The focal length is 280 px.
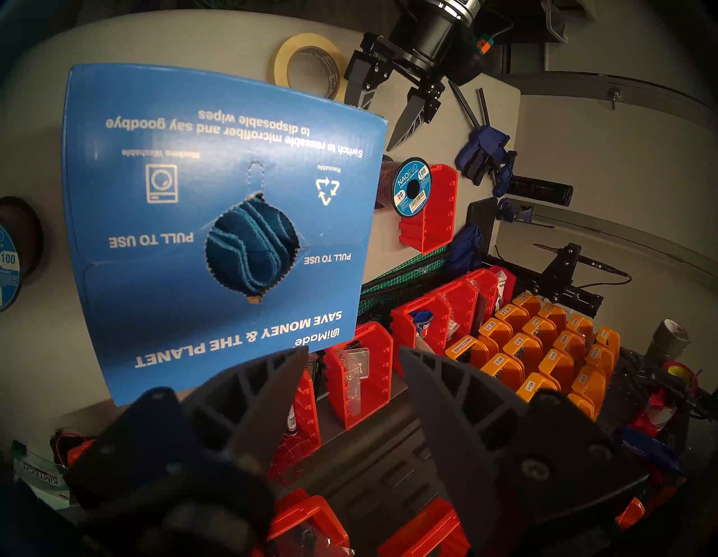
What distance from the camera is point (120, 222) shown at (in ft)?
0.36

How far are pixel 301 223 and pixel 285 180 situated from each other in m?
0.03

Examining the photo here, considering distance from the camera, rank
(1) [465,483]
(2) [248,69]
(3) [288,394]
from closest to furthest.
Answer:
(1) [465,483], (3) [288,394], (2) [248,69]

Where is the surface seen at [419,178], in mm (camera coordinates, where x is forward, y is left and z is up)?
(444, -108, 162)

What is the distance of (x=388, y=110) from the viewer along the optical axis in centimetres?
45.7

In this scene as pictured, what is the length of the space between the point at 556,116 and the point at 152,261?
2.55 metres

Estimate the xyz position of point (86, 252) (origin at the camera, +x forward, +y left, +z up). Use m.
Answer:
(0.105, 0.123, 0.011)

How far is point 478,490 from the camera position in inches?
2.37

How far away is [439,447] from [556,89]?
8.429ft

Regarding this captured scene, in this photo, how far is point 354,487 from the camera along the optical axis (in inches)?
15.13

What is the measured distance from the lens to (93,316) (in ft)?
0.38

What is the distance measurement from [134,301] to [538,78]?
266.4cm

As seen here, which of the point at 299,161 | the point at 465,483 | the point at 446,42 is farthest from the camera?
the point at 446,42

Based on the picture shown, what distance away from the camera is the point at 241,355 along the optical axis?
0.18 metres

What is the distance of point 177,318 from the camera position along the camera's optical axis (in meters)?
0.14

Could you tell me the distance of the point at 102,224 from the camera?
10.6 centimetres

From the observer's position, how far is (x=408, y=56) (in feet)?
0.83

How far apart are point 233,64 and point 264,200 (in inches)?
10.90

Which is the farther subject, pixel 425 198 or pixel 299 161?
pixel 425 198

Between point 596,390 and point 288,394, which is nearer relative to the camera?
point 288,394

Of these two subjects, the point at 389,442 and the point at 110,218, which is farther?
the point at 389,442

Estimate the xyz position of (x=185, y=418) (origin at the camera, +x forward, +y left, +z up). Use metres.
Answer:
(0.063, 0.043, -0.036)

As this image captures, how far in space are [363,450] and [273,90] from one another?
0.50 meters
